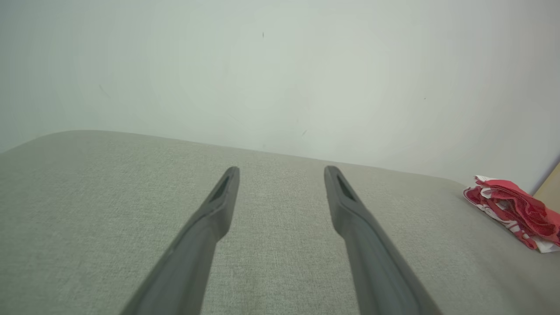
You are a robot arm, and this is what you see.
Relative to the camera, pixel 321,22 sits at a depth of 56.5 cm.
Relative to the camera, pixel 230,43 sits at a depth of 56.1 cm.
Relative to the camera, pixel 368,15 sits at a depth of 57.2 cm.
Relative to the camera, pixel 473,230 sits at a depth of 35.5 cm.
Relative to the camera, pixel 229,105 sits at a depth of 62.7 cm.
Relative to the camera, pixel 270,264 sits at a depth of 21.3 cm.
